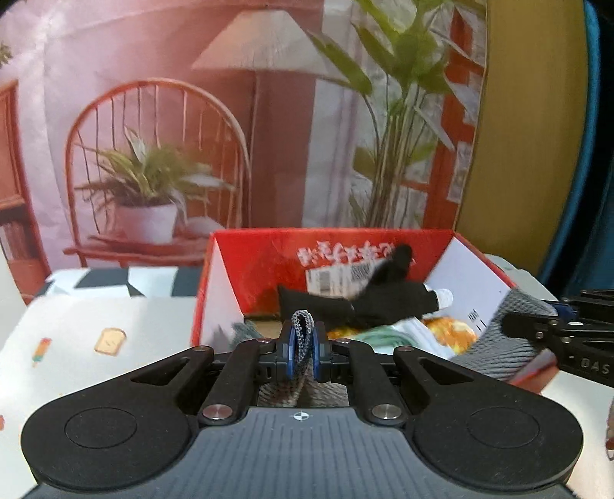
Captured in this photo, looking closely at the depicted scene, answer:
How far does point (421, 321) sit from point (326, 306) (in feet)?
0.35

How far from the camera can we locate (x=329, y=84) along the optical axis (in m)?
0.44

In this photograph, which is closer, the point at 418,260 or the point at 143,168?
the point at 418,260

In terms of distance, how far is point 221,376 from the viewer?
0.07 m

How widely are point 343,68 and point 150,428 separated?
54.4 cm

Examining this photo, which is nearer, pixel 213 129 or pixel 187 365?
pixel 187 365

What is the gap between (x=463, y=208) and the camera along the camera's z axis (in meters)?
0.60

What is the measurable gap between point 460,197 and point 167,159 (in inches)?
25.21

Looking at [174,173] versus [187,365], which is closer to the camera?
[187,365]

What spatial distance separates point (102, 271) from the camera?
411 millimetres

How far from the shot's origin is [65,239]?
489mm

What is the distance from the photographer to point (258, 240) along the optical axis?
29.1cm

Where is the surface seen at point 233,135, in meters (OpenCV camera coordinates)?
(-0.122, -0.214, 0.467)

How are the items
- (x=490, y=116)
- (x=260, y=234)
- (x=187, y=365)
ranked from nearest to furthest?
(x=187, y=365) → (x=260, y=234) → (x=490, y=116)

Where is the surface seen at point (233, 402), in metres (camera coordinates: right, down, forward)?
(-0.017, 0.036, 0.062)

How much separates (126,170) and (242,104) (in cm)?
25.2

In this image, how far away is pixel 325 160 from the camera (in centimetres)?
52.1

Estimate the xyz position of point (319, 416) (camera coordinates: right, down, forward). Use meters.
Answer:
(0.004, 0.037, 0.058)

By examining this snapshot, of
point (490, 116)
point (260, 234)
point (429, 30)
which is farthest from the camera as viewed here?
point (490, 116)

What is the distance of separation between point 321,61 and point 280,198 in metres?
0.27

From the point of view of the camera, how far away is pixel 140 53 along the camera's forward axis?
344 millimetres

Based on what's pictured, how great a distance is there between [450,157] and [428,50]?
0.24 metres

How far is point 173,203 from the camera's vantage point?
509 mm
